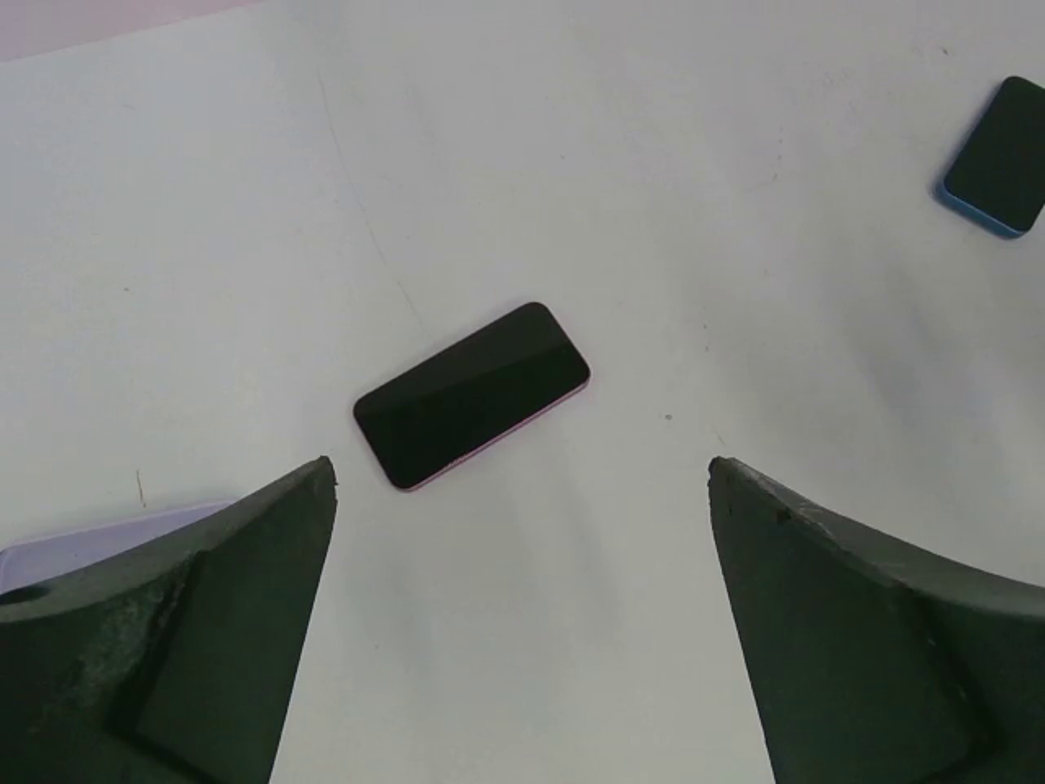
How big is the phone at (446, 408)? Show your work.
True size ≈ 14.7 cm
Opposite edges: (374, 451), (569, 338)
Size in pixels = √((569 − 374)² + (451 − 338)²) = 225 px
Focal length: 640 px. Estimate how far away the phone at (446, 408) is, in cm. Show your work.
Distance = focal length × true size / size in pixels = 640 × 14.7 / 225 = 41.8 cm
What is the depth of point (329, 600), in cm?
37.6
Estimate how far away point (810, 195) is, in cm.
47.5
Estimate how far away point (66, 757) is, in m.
0.07
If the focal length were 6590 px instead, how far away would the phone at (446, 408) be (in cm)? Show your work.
Distance = focal length × true size / size in pixels = 6590 × 14.7 / 225 = 430.5 cm
